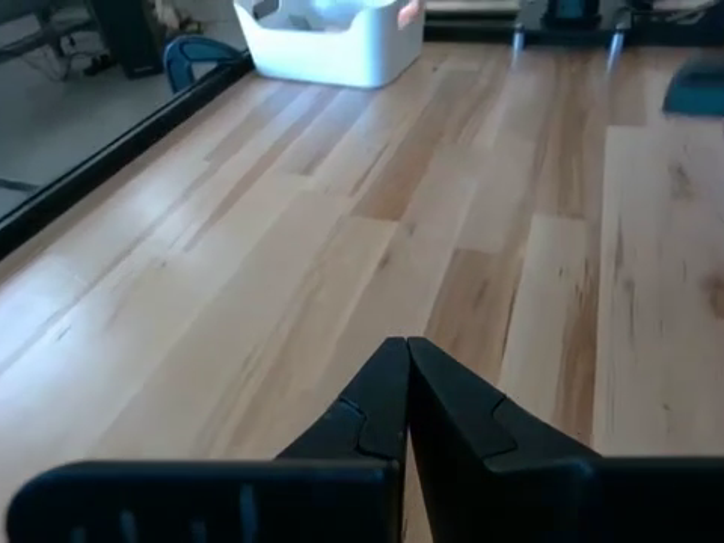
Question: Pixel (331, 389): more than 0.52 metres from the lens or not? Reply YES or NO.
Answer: NO.

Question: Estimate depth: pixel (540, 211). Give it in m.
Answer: About 0.341 metres.

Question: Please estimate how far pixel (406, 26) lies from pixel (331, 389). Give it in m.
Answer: About 0.451 metres.

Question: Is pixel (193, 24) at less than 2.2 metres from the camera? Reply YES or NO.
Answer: NO.

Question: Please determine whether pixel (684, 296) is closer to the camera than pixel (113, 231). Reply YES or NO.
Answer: YES.

